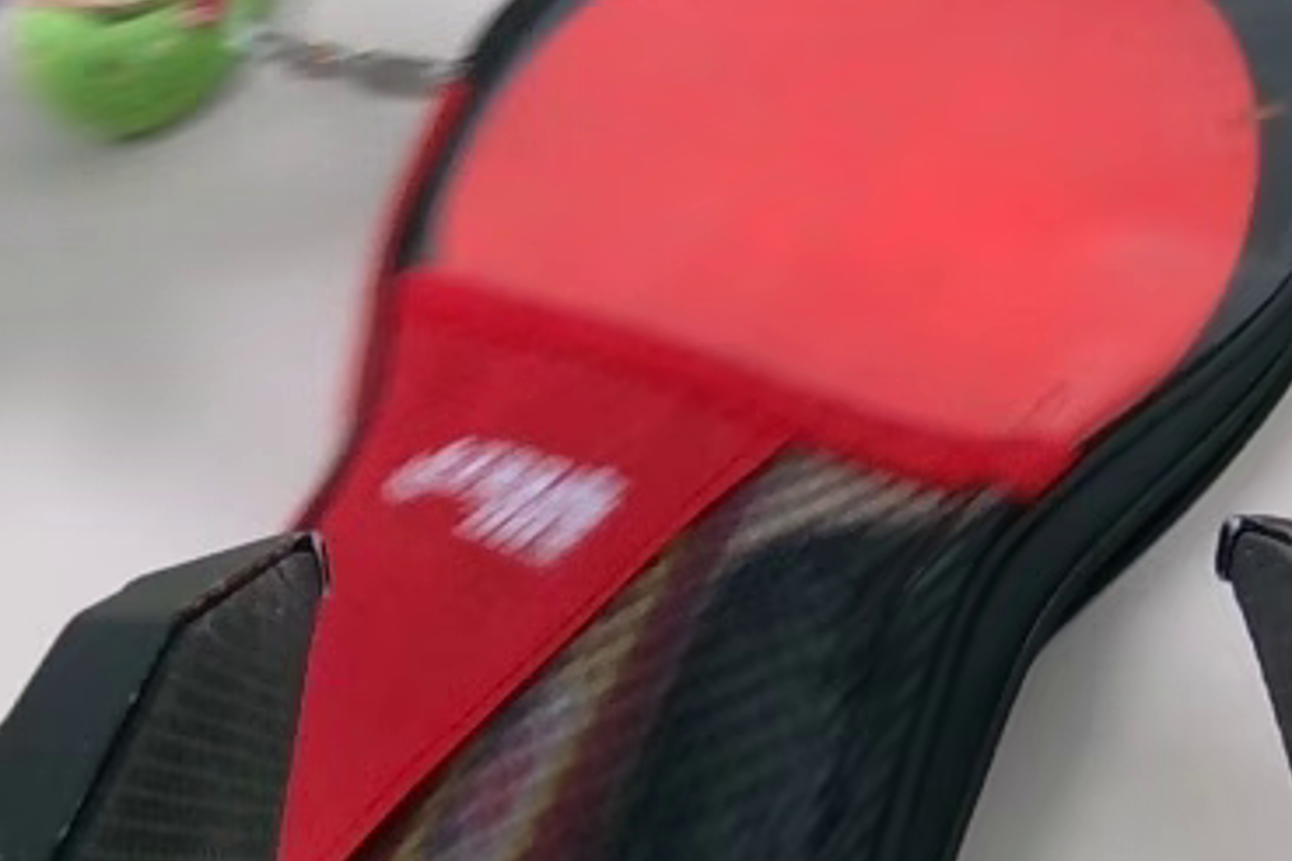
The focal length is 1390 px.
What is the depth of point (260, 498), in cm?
25.9
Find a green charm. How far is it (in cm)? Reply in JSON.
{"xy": [134, 33], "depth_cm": 31.7}
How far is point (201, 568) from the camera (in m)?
0.091
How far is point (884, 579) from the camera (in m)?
0.201
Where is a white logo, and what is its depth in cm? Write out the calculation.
Position in the image: (530, 505)
Edge pixels: (488, 544), (515, 446)
Apparent size = √((515 − 488)² + (544 − 446)²) = 102 px
Physical size ≈ 1.7 cm
Distance from the camera = focal length × physical size ÷ apparent size = 1390 × 1.7 ÷ 102 = 23.2 cm
